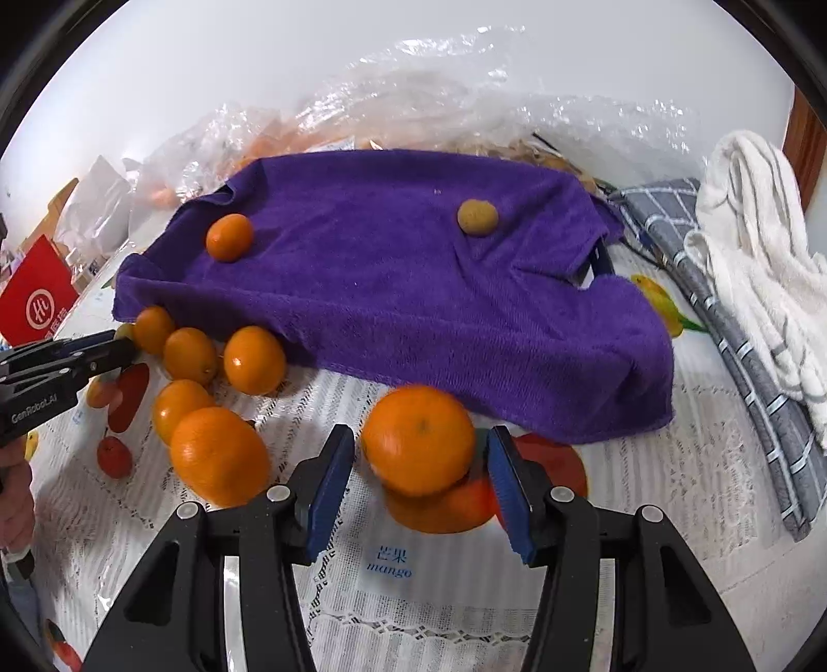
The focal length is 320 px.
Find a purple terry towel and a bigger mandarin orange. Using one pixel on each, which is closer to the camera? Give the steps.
Purple terry towel: pixel (360, 266), depth ≈ 19.2 cm
Bigger mandarin orange: pixel (417, 434), depth ≈ 10.2 cm
Comparison: 10.2 < 19.2
Answer: bigger mandarin orange
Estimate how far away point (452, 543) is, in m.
0.10
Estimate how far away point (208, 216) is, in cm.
22.5
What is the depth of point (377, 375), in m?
0.14
